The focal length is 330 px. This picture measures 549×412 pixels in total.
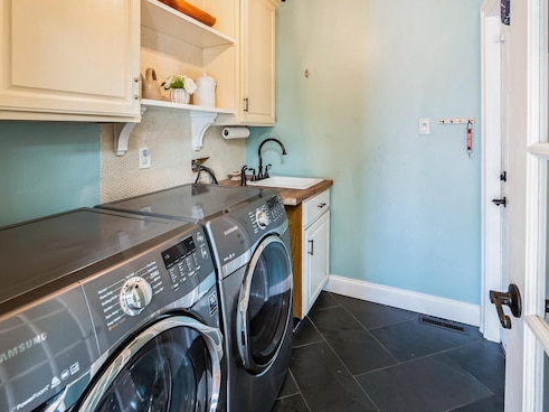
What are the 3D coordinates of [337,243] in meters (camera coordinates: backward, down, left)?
(-2.74, 0.31, -0.51)

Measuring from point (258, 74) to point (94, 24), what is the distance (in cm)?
142

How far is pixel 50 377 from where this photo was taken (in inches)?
22.7

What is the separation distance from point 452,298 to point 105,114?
246 cm

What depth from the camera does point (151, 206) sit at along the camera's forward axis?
146cm

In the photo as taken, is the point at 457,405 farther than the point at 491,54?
No

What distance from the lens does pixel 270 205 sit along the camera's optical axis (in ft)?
5.14

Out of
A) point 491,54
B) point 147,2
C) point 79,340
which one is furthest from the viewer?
point 491,54

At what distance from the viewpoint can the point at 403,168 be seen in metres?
2.45

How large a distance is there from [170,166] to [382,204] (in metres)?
1.59

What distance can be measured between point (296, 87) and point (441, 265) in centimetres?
177

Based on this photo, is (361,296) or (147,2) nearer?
(147,2)

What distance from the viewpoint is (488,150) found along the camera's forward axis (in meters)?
2.05

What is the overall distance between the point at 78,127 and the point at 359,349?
198 cm

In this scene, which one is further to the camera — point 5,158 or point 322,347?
point 322,347

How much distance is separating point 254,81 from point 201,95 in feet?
1.57

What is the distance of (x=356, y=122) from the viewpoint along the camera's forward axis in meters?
2.54

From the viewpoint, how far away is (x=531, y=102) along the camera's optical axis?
0.70 meters

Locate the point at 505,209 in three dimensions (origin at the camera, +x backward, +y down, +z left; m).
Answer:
(-2.04, 0.02, -1.40)

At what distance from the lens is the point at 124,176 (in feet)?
5.68

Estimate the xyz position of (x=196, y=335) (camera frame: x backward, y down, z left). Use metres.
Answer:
(-0.97, 0.38, 0.23)

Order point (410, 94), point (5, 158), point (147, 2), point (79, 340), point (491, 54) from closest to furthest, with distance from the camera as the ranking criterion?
1. point (79, 340)
2. point (5, 158)
3. point (147, 2)
4. point (491, 54)
5. point (410, 94)

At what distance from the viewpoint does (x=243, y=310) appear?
1205 mm
